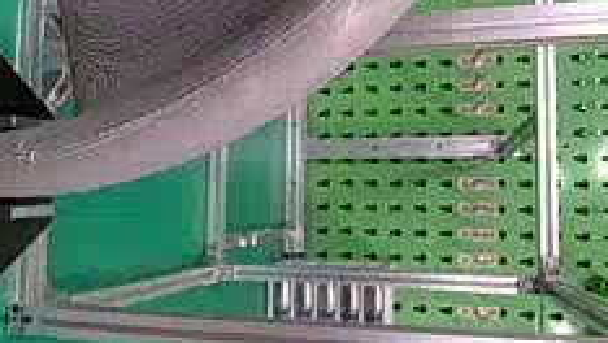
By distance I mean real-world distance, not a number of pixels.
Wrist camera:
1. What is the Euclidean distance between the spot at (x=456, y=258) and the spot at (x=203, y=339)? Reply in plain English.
The actual distance between the spot at (x=456, y=258) and the spot at (x=203, y=339) is close to 34.0 in.
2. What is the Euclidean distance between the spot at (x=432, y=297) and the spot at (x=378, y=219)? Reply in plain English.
The actual distance between the spot at (x=432, y=297) and the spot at (x=378, y=219) is close to 7.4 in.
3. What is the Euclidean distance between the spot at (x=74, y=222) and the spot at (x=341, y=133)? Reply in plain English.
The actual distance between the spot at (x=74, y=222) and the spot at (x=341, y=133) is close to 31.2 in.
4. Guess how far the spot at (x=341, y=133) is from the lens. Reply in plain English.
The range from the camera to the spot at (x=341, y=133) is 47.4 in.
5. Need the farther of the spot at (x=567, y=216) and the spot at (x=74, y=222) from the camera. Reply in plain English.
As for the spot at (x=567, y=216) and the spot at (x=74, y=222), the farther away is the spot at (x=567, y=216).
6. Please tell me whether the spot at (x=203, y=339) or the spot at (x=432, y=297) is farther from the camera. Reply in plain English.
Between the spot at (x=203, y=339) and the spot at (x=432, y=297), the more distant from the lens is the spot at (x=432, y=297).
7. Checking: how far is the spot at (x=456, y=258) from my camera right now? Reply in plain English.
The depth of the spot at (x=456, y=258) is 44.6 in.
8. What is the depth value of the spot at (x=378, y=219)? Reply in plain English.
The spot at (x=378, y=219) sits 46.1 in from the camera.
